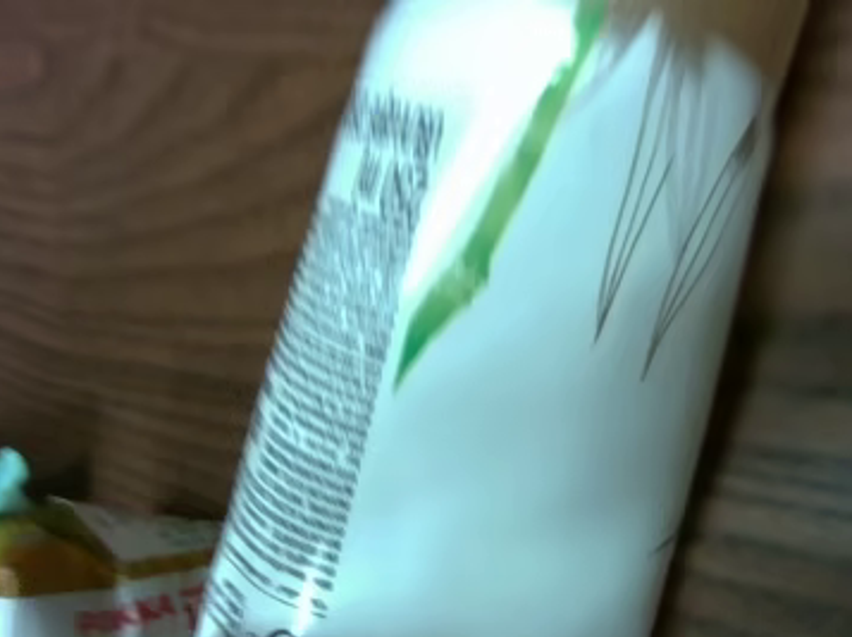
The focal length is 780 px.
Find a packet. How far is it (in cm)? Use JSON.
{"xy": [480, 416], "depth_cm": 8.9}
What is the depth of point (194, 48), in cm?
18.2
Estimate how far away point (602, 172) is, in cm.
8.1
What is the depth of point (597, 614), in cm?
10.1
